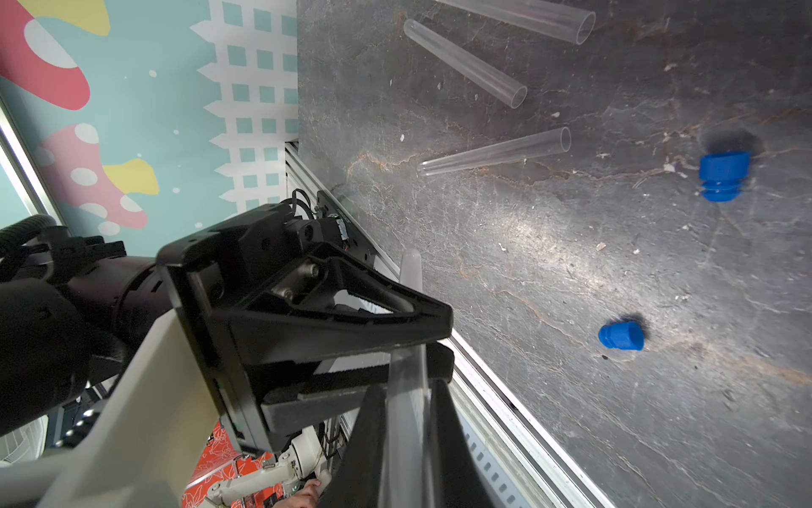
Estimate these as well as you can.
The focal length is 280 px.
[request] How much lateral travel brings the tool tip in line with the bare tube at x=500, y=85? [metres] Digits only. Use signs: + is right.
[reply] 0.074
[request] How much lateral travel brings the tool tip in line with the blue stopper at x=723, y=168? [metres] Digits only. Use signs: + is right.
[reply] 0.149
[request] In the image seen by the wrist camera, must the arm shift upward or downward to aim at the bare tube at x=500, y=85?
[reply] up
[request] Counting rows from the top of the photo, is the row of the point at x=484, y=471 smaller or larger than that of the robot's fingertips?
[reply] larger
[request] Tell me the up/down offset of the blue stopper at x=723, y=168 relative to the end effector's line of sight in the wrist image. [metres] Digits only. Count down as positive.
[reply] -0.059
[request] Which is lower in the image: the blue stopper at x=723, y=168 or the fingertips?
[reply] the fingertips
